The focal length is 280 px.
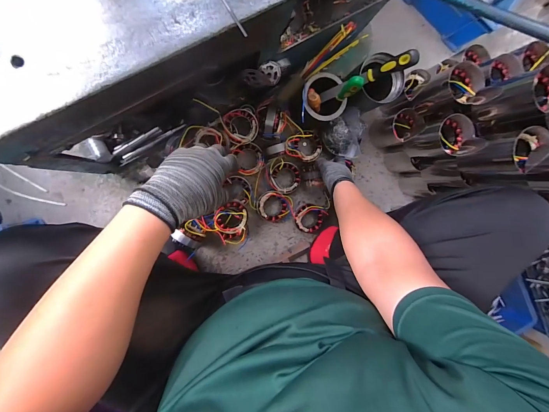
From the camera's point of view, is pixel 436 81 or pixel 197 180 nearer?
pixel 197 180

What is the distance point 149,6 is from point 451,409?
0.491 meters

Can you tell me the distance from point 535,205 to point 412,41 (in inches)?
27.02

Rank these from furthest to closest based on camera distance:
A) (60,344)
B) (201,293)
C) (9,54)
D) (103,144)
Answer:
(103,144) → (201,293) → (9,54) → (60,344)

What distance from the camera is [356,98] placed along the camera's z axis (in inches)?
28.27

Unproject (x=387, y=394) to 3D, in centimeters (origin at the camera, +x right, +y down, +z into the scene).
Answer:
(8.9, 14.9, 22.1)

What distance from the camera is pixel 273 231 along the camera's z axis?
0.831 metres

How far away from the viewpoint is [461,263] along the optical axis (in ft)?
1.492

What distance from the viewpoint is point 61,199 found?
72.7 centimetres

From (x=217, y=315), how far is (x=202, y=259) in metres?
0.446

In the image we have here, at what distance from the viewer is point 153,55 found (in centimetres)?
34.1

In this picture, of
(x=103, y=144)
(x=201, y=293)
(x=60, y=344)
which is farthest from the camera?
(x=103, y=144)

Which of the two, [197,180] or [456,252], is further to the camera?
[456,252]

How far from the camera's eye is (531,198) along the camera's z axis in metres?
0.406

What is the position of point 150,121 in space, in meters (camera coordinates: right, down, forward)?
(-0.310, -0.212, 0.700)

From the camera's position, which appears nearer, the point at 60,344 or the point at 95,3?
the point at 60,344

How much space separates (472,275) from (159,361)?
50.0 cm

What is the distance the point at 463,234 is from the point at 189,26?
49.0 centimetres

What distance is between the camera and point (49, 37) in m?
0.321

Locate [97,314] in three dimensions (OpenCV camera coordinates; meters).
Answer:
(-0.178, 0.109, 0.282)

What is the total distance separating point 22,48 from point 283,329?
437 mm

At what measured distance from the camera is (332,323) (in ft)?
1.080

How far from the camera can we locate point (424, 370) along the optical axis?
22.9 centimetres
